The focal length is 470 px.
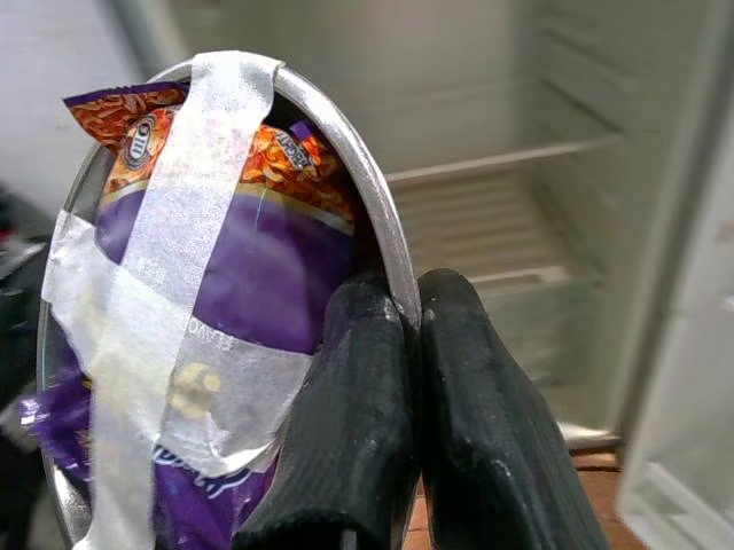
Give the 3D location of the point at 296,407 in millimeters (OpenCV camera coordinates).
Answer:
(-9, 19, 62)

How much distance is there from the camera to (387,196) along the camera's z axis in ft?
0.278

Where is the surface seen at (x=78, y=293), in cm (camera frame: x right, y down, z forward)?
(-8.8, 0.7, 14.0)

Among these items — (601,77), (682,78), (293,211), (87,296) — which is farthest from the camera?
(601,77)

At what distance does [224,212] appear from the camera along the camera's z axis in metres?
0.104

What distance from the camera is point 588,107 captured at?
20.85 inches

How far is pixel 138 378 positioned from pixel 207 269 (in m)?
0.036

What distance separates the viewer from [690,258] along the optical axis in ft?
1.066

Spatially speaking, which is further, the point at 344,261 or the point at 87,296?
the point at 87,296

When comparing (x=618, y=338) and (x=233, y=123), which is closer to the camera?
(x=233, y=123)

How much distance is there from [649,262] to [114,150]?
0.491 meters

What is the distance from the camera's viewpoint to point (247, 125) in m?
0.105

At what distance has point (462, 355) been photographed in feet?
0.214

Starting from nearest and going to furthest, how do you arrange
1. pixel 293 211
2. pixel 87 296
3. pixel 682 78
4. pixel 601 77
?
pixel 293 211
pixel 87 296
pixel 682 78
pixel 601 77

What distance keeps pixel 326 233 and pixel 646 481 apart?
512mm

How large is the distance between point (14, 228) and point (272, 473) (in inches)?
39.68

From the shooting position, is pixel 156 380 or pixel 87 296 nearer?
pixel 156 380

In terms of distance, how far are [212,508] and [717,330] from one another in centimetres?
37.5

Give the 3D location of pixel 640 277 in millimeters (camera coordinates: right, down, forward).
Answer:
(290, 8, 486)

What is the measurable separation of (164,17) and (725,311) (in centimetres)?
45.1

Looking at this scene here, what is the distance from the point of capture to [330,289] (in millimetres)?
106

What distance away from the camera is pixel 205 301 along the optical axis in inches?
4.19

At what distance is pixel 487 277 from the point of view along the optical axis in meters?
0.573
